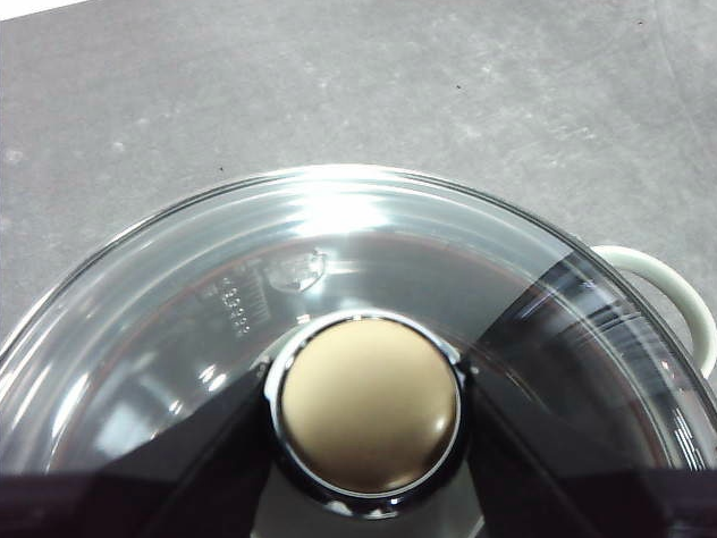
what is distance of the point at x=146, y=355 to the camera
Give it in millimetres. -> 175
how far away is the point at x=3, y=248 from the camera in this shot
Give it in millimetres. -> 373
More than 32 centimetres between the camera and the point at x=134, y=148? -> Yes
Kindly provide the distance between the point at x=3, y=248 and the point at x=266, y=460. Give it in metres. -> 0.355
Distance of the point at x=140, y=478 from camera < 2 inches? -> No
